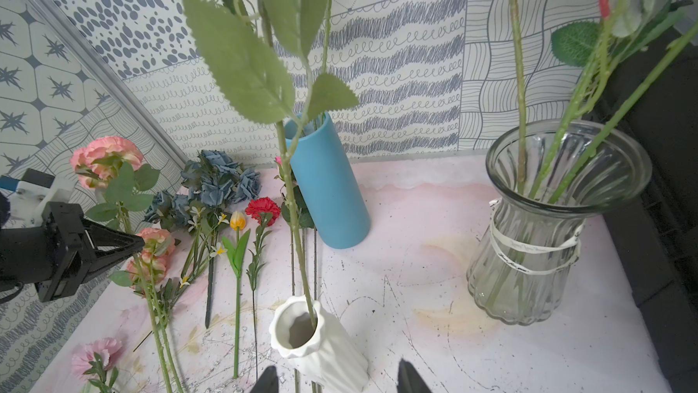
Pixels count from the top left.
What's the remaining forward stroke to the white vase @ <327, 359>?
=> 99 mm
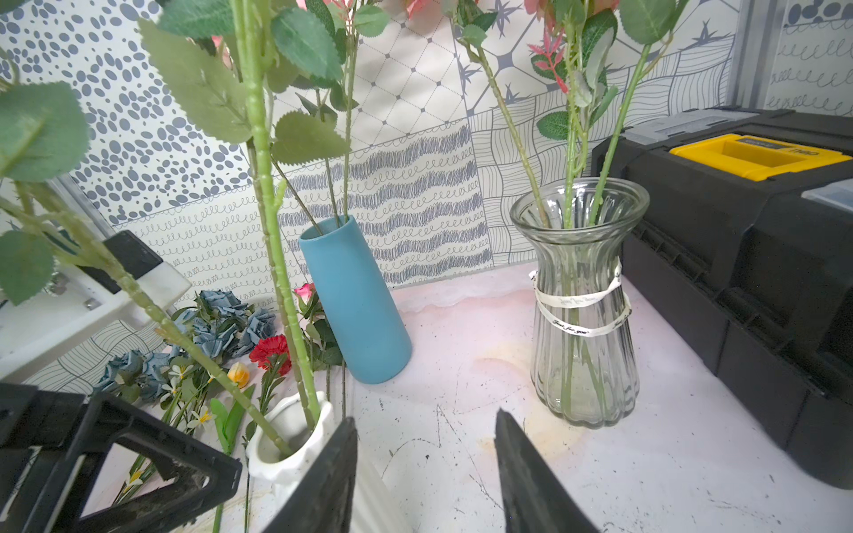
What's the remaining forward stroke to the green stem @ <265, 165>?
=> 79 mm
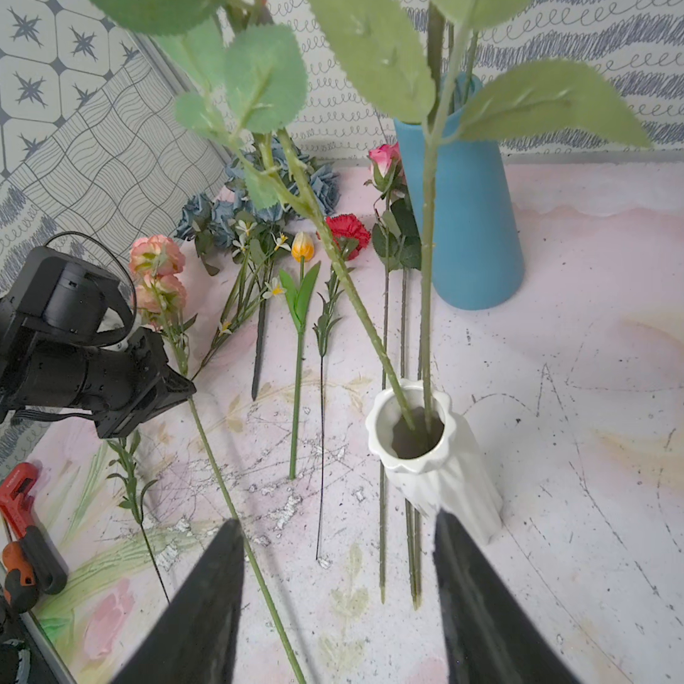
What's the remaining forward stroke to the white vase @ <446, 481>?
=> 107 mm
